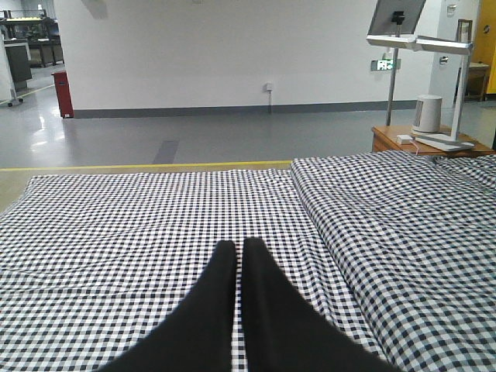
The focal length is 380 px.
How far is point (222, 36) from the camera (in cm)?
444.7
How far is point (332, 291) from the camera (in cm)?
82.3
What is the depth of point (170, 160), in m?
3.212
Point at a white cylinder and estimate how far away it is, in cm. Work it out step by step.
Position in the image: (428, 111)
Endpoints: (425, 131), (429, 94)
Apparent size = sqrt((429 - 425)^2 + (131 - 94)^2) = 37 px
Physical size ≈ 18.0 cm
Depth = focal length * physical size / apparent size = 380 * 18.0 / 37 = 184.9 cm
